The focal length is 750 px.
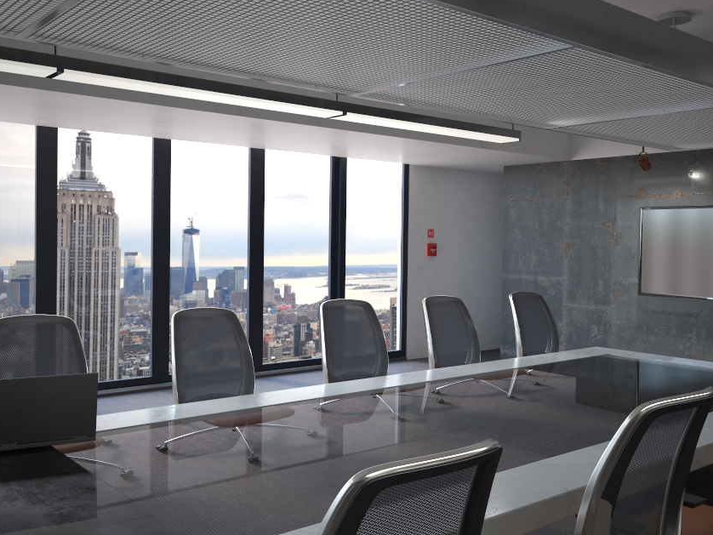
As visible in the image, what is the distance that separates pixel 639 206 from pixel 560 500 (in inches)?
256

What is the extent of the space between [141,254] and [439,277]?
4.24 meters

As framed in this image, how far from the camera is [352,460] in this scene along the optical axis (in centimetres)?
277

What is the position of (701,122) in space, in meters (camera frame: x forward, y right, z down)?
(4.66, 2.13, -0.90)

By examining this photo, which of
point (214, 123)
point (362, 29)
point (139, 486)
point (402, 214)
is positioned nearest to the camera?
point (139, 486)

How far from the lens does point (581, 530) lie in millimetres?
2018

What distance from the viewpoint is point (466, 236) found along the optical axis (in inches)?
417

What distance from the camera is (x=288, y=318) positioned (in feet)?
28.9

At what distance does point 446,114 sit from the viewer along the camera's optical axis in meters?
7.57

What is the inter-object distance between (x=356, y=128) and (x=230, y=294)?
2552 millimetres

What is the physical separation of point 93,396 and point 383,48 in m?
1.77

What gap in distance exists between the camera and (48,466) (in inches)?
104

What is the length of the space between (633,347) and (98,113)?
6.02 m

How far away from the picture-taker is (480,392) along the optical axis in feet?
13.3

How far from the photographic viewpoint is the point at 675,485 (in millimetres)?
2266

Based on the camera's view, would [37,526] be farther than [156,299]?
No

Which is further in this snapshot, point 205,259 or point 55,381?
point 205,259

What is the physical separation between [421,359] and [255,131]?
4332 millimetres

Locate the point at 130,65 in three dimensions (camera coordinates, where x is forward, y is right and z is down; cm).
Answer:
(544, -164, -147)

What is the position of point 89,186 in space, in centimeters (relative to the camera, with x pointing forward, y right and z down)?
(724, -257, -78)

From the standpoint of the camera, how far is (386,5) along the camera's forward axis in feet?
7.97

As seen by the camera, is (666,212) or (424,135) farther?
(666,212)

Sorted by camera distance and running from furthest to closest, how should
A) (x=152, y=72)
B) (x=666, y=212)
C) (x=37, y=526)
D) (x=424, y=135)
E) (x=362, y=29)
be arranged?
(x=666, y=212) > (x=424, y=135) > (x=152, y=72) > (x=362, y=29) > (x=37, y=526)
